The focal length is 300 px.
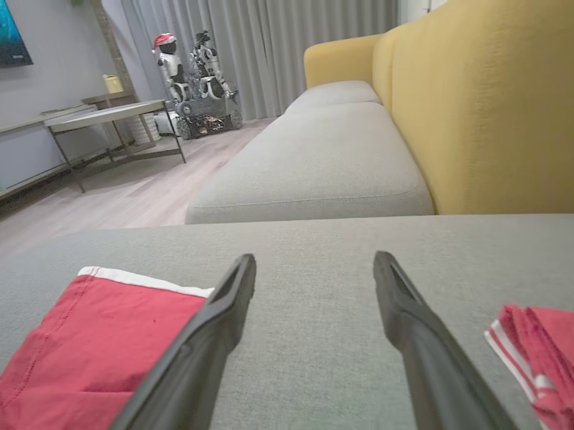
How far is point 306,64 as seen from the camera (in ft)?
9.07

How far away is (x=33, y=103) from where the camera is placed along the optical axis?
8.278 feet

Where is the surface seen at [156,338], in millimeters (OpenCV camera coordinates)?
(-96, 91, 216)

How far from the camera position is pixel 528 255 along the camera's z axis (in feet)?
0.93

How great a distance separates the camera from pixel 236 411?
199 millimetres

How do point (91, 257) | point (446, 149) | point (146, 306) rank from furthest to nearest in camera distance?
point (446, 149) → point (91, 257) → point (146, 306)

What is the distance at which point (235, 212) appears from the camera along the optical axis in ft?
2.13

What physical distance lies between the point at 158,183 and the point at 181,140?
55.41 inches

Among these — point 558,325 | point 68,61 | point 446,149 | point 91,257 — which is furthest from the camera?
point 68,61

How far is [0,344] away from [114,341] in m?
0.20

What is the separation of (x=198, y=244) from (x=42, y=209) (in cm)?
212.9

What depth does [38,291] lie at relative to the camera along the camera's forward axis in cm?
39.6

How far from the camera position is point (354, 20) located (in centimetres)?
320.9

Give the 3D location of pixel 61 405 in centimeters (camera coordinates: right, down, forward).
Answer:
(-14.1, 11.9, 17.9)

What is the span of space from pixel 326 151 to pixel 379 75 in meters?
1.37

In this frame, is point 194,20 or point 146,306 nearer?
point 146,306

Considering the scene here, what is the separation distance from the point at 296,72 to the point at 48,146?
252.3 cm

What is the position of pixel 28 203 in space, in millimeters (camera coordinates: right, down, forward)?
(-1814, -79, 2166)

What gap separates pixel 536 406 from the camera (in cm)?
14.2

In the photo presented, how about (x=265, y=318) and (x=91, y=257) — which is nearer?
(x=265, y=318)

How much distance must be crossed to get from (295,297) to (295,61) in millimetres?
3705

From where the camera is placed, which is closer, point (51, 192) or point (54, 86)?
point (51, 192)

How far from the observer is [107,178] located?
7.854 feet
